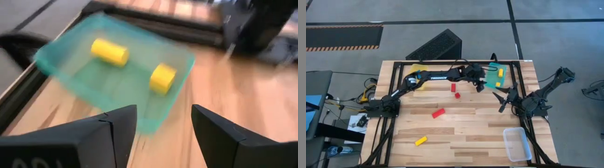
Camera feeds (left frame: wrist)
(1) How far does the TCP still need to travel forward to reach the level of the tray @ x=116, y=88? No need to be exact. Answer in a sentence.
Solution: Moving straight along its axis, the tool tip reaches the level of the tray @ x=116, y=88 after 5 in.
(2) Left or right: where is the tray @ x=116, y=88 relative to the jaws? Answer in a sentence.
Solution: The side of the gripper that the tray @ x=116, y=88 is on is the left.
